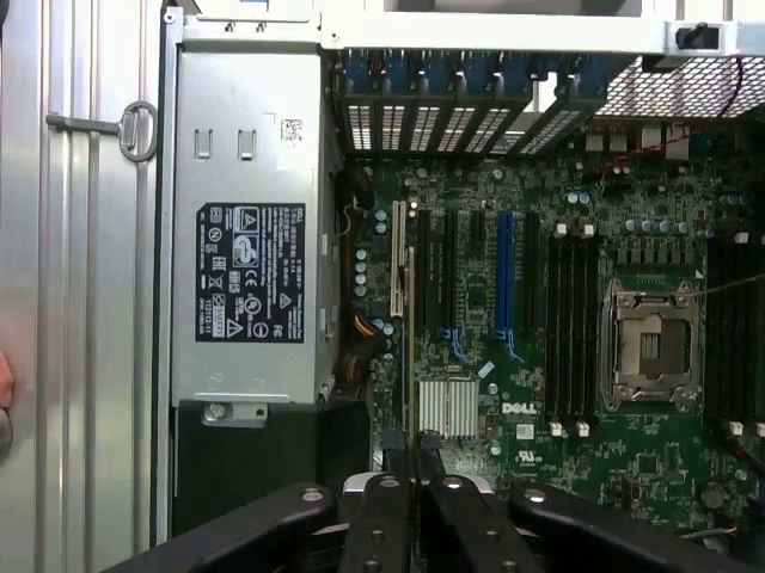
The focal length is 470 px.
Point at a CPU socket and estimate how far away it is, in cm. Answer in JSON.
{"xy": [649, 328], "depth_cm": 36.0}
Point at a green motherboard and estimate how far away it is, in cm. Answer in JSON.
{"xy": [534, 239], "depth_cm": 35.7}
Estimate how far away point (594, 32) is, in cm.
21.2
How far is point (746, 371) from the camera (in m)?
0.360
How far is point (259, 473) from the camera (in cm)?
21.6
